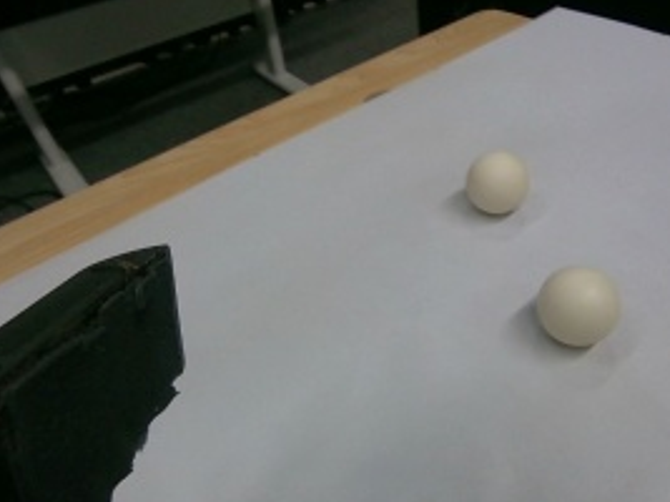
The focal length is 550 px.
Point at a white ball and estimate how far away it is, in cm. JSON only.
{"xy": [578, 304], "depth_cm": 25.8}
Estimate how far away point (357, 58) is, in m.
2.017
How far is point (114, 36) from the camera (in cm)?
156.5
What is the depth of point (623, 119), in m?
0.436
